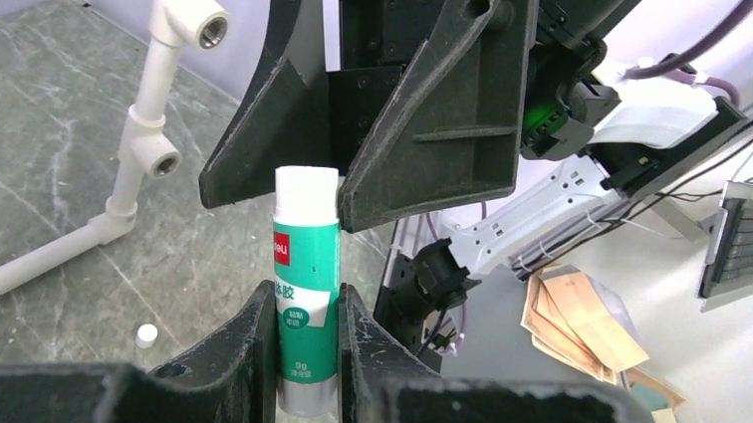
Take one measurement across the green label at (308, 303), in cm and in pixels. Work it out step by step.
True span ~ 1.7 cm
Endpoints: (276, 303), (337, 303)
Apparent span = 337 - 276 = 61 px
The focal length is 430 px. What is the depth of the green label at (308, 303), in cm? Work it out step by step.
Distance from the camera = focal length * true span / apparent span = 430 * 1.7 / 61 = 12.0 cm
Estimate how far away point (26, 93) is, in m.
0.583
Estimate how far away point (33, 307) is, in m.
0.438
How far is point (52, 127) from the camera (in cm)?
57.2
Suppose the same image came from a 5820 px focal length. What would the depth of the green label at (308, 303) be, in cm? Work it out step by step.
Distance from the camera = focal length * true span / apparent span = 5820 * 1.7 / 61 = 162.2 cm
